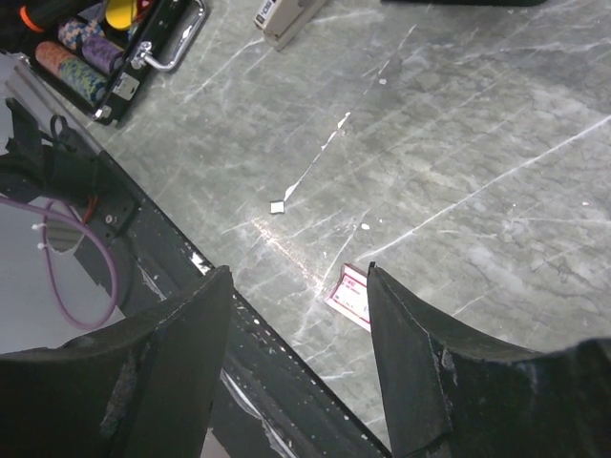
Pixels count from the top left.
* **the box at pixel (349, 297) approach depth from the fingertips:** 83 millimetres
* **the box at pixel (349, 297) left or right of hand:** Right
